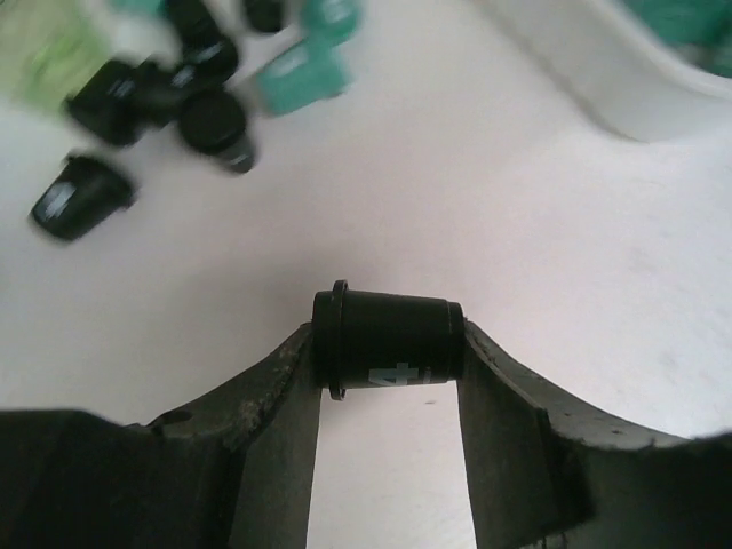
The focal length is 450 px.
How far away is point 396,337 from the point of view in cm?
12.8

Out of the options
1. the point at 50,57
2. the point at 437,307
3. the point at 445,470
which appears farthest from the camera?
the point at 50,57

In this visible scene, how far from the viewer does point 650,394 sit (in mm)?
208

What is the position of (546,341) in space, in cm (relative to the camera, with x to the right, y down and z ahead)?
(8.7, 3.1, 21.5)

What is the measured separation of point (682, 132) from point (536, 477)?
22.1cm

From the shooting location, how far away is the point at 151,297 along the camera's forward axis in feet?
0.752

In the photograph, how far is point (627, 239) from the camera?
0.735ft

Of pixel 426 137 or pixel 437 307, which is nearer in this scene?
pixel 437 307

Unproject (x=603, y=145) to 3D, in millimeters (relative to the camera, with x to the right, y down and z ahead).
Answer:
(125, -69, 235)

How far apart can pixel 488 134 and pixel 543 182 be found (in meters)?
0.039

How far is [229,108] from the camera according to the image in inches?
8.08

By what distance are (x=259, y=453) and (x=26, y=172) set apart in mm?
259

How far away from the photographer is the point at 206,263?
0.231 meters

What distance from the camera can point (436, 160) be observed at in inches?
9.35

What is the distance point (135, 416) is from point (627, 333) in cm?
24.2

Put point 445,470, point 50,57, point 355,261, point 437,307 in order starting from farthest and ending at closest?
point 50,57 → point 355,261 → point 445,470 → point 437,307

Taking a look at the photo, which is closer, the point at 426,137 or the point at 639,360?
the point at 639,360

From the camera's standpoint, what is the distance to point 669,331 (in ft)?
0.701

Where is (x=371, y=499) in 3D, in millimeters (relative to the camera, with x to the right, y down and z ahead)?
(2, 102, 204)

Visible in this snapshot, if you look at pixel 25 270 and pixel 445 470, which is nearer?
pixel 445 470

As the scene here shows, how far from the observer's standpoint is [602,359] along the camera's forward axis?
0.212m

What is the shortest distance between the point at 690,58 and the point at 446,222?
0.533 feet

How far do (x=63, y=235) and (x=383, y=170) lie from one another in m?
0.165
